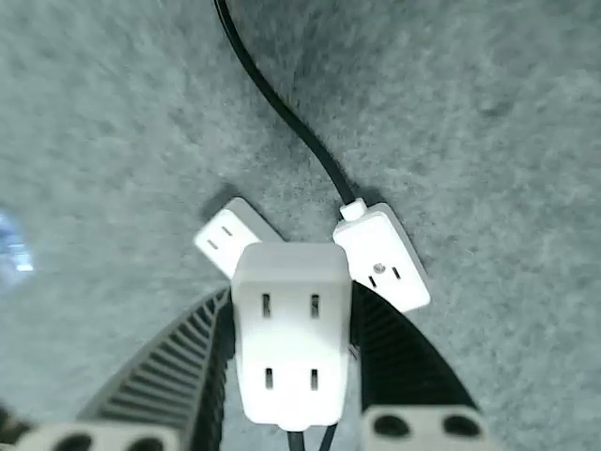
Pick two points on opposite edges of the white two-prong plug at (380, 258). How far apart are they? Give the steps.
Actual size ≈ 6.0 cm
Edges: (352, 204), (408, 310)
Apparent size = √((408 − 352)² + (310 − 204)²) = 120 px
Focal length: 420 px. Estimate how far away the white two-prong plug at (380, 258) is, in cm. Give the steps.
Distance from the camera = focal length × actual size ÷ apparent size = 420 × 6.0 ÷ 120 = 21.0 cm
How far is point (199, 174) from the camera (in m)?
0.220
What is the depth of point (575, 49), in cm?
15.7
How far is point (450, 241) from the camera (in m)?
0.198
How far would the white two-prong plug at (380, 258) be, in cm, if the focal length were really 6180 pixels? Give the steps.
Distance from the camera = focal length × actual size ÷ apparent size = 6180 × 6.0 ÷ 120 = 309.0 cm
